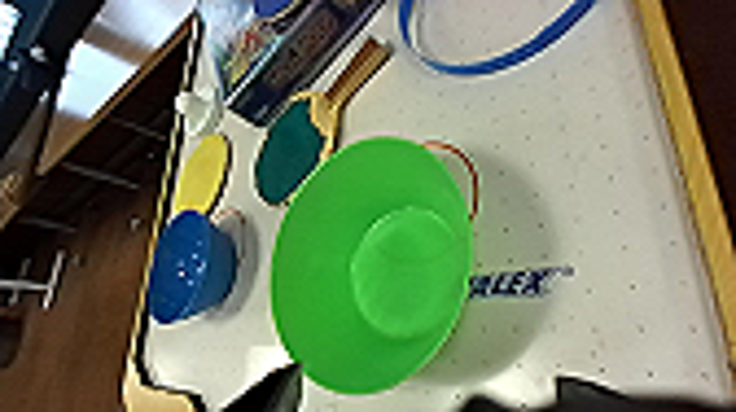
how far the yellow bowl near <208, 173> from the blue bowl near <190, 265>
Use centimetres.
Roughly 16.2 centimetres.
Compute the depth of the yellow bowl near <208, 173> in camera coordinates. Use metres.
Roughly 0.666 metres.
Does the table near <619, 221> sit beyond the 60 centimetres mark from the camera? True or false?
False.
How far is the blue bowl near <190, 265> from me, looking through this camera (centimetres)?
Roughly 59.1 centimetres.
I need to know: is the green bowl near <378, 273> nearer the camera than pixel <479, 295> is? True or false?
False.
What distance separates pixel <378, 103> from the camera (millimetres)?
Roughly 453 millimetres.
